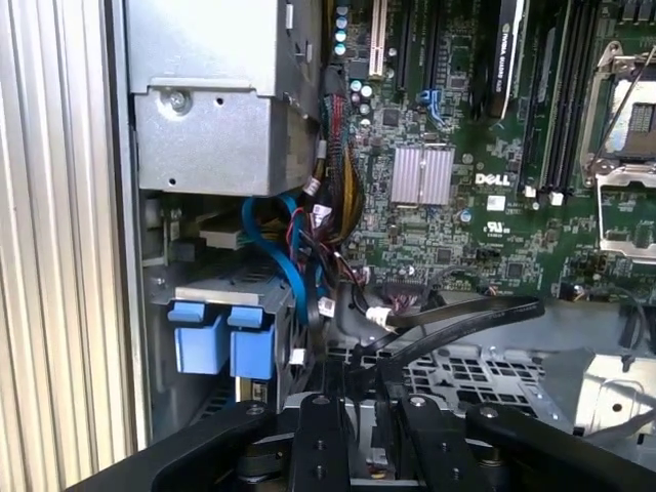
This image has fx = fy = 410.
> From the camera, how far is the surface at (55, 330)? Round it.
20 cm
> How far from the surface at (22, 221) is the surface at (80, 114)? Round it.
6 cm
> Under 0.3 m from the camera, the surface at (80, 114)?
Yes
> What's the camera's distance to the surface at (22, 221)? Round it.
19 cm
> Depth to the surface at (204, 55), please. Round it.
17 cm
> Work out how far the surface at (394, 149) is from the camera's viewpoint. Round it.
31 cm
